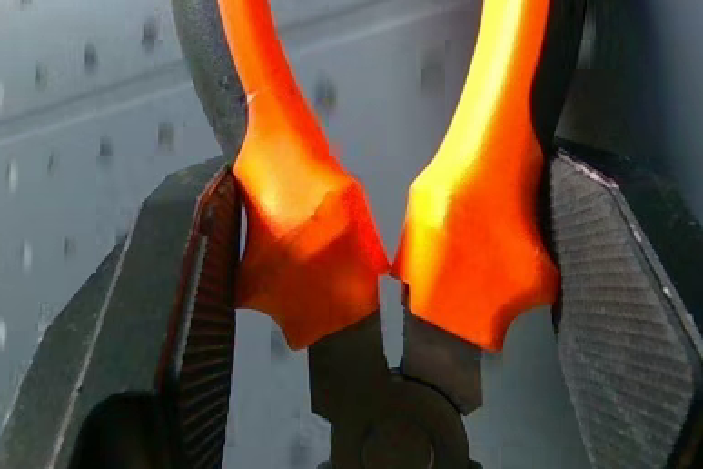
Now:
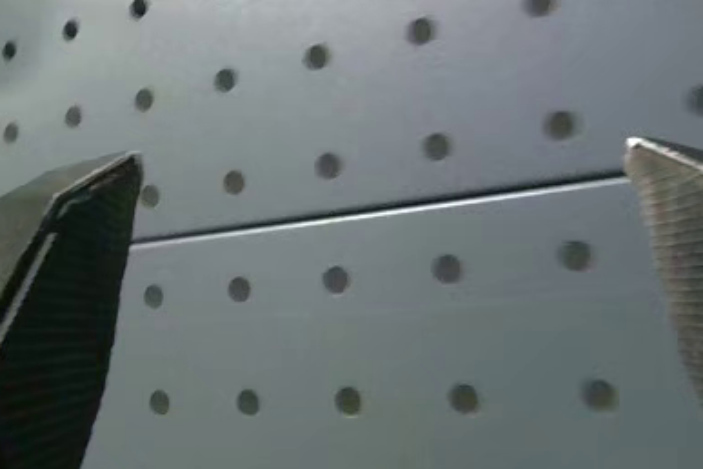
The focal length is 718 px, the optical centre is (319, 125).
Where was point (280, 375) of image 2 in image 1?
hidden
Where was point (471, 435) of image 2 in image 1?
hidden
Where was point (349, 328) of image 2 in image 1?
hidden
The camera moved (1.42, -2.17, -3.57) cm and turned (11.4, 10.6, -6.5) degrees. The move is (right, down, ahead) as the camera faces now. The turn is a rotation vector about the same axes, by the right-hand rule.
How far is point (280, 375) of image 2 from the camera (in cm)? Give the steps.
In image 1: hidden, so can't triangulate
Estimated depth ≈ 16.6 cm
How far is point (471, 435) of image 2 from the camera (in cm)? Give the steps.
In image 1: hidden, so can't triangulate
Estimated depth ≈ 14.6 cm
